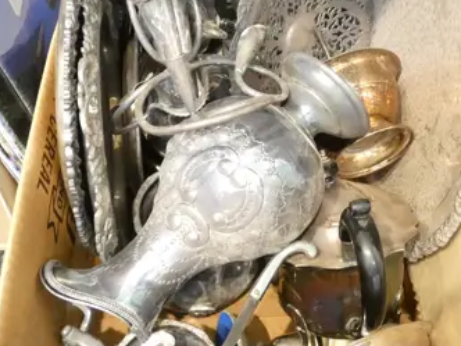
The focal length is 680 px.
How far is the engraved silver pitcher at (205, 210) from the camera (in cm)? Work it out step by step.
Edge pixels: (59, 298), (357, 93)
Real size ≈ 31.1 cm
Size in the image = √((357 − 59)² + (298 − 93)²) = 362 px
Depth = focal length × real size / size in the image = 680 × 31.1 / 362 = 58.4 cm
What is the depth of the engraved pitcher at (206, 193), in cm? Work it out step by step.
Edge pixels: (61, 300), (356, 92)
Real size ≈ 31.1 cm
Size in the image = √((356 − 61)² + (300 − 92)²) = 361 px
Depth = focal length × real size / size in the image = 680 × 31.1 / 361 = 58.6 cm
